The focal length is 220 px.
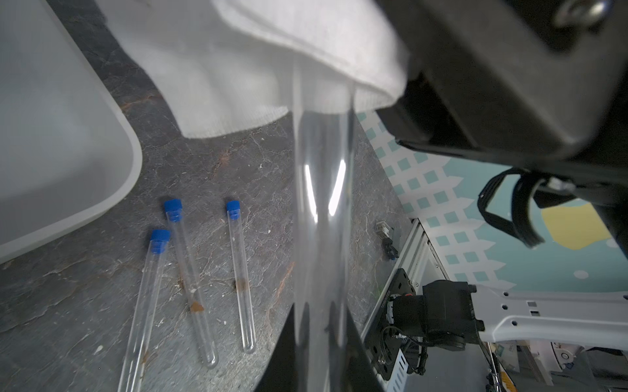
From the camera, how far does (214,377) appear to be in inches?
8.32

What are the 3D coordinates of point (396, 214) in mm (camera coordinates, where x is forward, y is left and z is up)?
(582, -213, -59)

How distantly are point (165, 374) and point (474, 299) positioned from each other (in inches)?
15.40

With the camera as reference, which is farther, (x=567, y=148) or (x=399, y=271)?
(x=399, y=271)

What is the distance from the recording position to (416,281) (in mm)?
532

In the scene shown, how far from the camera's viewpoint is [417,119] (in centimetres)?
7.9

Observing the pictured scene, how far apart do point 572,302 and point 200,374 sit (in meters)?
0.437

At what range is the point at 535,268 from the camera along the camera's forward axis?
1.762ft

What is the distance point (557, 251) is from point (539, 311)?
13.43 inches

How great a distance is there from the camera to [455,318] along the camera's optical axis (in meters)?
0.323

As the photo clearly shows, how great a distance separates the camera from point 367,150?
586mm

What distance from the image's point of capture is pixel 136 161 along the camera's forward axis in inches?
6.85

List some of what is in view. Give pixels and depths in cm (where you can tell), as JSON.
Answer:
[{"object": "cloth", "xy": [271, 51], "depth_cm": 4.7}, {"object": "tube", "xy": [322, 204]}, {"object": "worktop", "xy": [68, 321], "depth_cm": 16.5}]

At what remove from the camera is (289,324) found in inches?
3.08

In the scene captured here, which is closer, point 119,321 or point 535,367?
point 119,321

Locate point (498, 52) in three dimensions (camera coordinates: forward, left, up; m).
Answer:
(0.042, -0.035, 0.025)

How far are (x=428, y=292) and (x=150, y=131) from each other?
44.8 centimetres

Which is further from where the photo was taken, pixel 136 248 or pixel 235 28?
pixel 136 248
